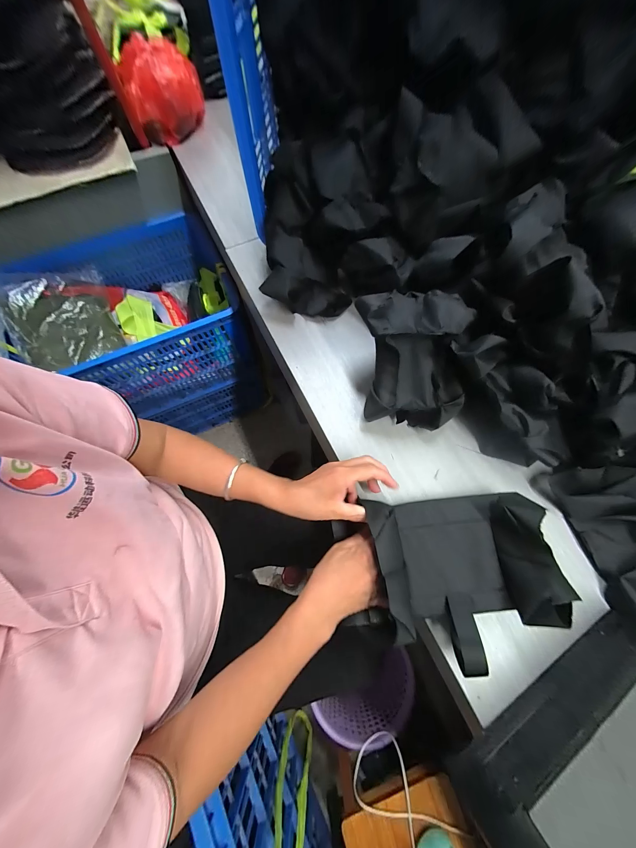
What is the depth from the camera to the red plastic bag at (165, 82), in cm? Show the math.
Edges: (134, 32), (179, 144)
True size parallel to the image plane ≈ 29.7 cm
Size in the image = sqrt((179 - 134)^2 + (144 - 32)^2) = 121 px
Focal length ≈ 270 px
Depth = focal length * true size / size in the image = 270 * 29.7 / 121 = 66.3 cm
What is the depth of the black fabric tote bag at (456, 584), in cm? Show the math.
Edges: (387, 597), (580, 597)
True size parallel to the image plane ≈ 23.8 cm
Size in the image = 580 - 387 = 193 px
Depth = focal length * true size / size in the image = 270 * 23.8 / 193 = 33.3 cm
